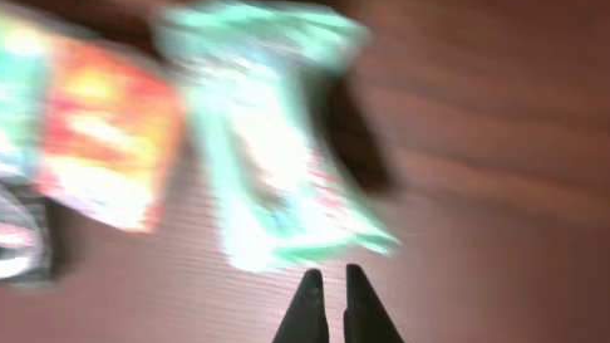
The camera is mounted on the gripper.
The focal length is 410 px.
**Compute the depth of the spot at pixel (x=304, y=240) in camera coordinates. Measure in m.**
0.168 metres

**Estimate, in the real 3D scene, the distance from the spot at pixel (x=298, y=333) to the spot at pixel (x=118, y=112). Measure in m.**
0.135 metres

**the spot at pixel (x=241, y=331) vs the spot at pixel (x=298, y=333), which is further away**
the spot at pixel (x=241, y=331)

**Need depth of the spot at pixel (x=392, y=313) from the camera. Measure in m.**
0.219 metres

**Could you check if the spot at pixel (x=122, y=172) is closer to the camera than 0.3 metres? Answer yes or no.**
yes

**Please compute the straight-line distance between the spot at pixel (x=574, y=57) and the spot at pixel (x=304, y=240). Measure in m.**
0.135 metres

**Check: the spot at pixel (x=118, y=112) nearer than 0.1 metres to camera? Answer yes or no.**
no

